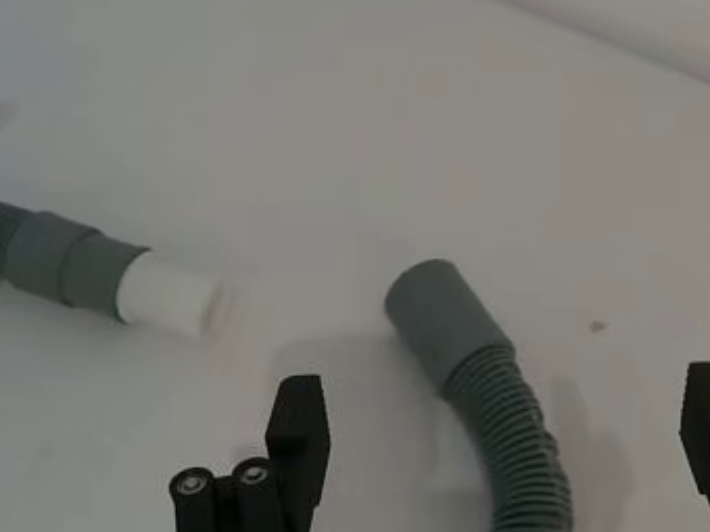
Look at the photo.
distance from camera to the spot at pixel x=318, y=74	14 in
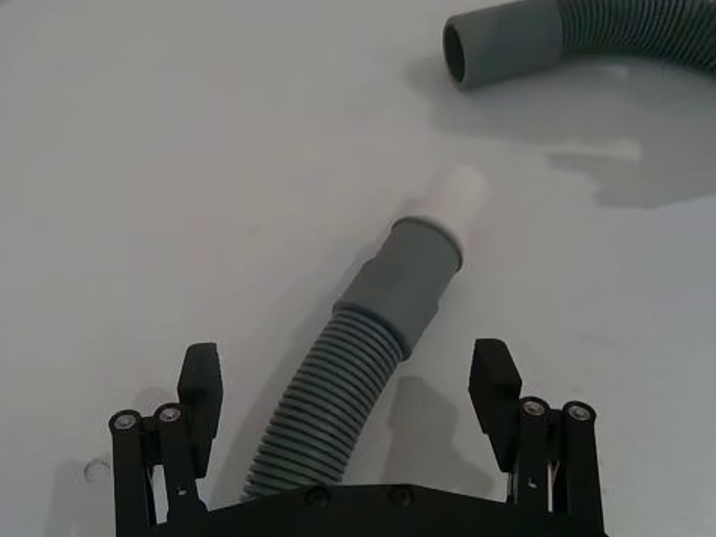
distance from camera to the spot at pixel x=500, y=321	8 in
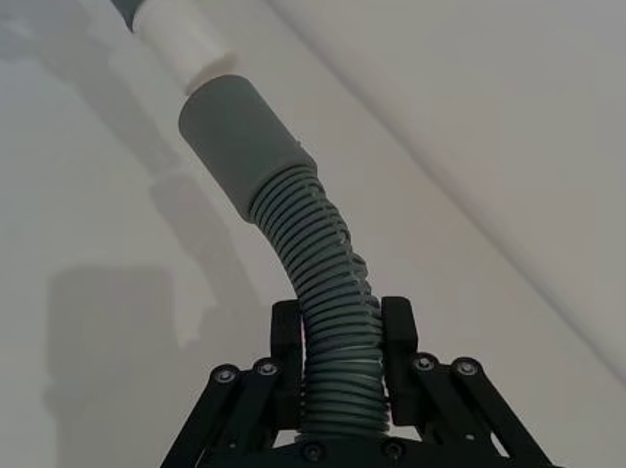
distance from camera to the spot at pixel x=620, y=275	14 in
